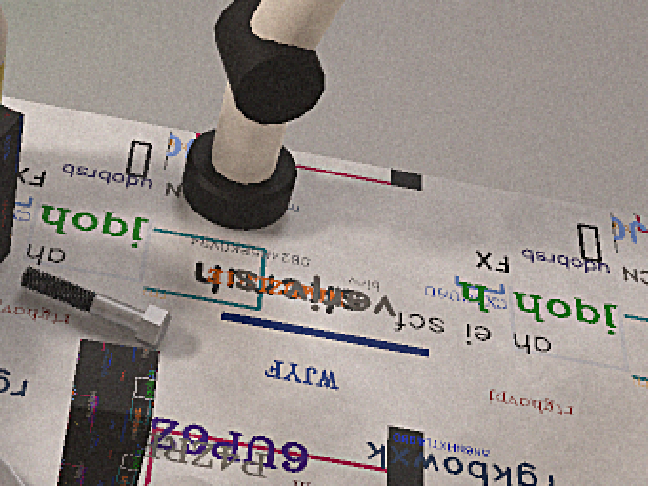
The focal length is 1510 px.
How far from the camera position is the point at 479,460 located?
101.2 centimetres

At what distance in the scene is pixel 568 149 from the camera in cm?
249.1

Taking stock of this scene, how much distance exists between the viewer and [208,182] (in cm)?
108.8

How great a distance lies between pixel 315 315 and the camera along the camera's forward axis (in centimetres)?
106.9

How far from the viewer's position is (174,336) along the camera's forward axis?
102.6 cm

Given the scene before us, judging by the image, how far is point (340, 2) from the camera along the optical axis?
0.996m
